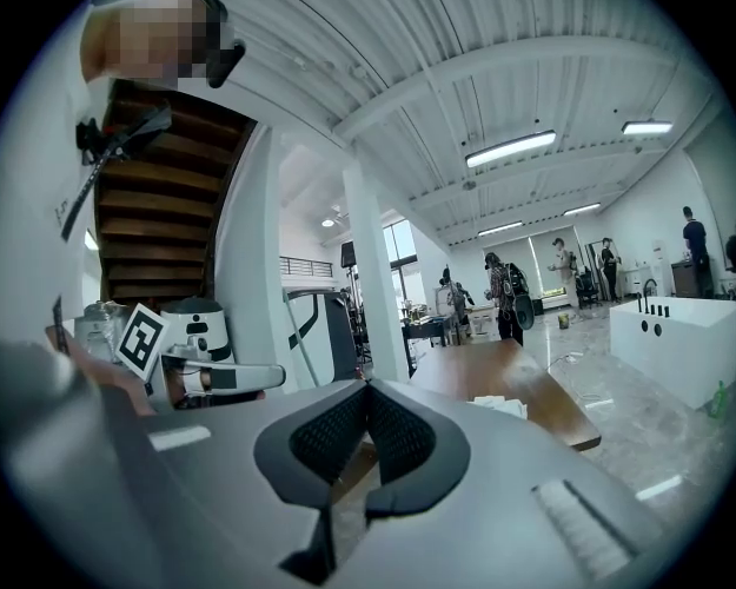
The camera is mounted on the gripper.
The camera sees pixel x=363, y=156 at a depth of 172.3 centimetres.
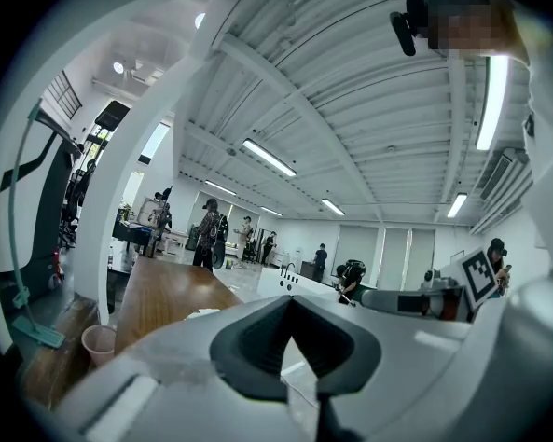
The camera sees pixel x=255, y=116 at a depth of 197.5 centimetres.
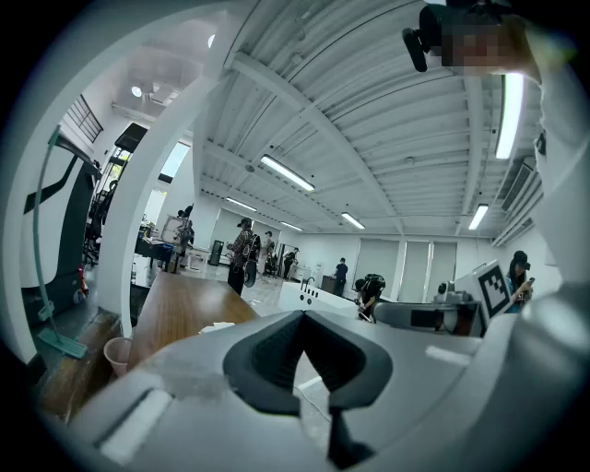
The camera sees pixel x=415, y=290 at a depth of 351.3 centimetres.
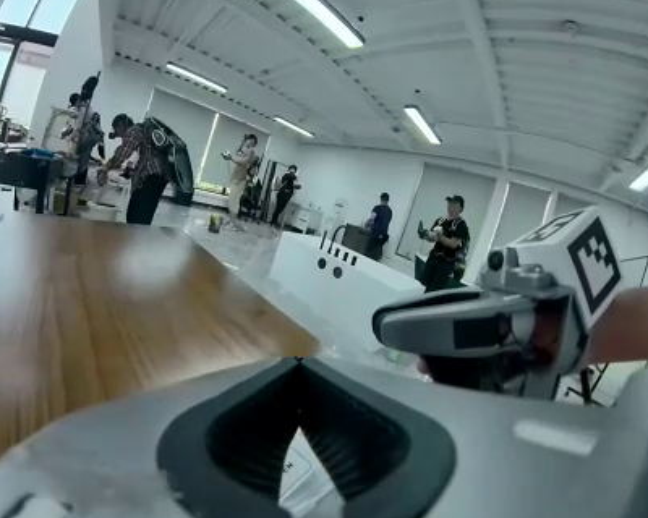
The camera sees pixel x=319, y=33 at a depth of 210.2 centimetres.
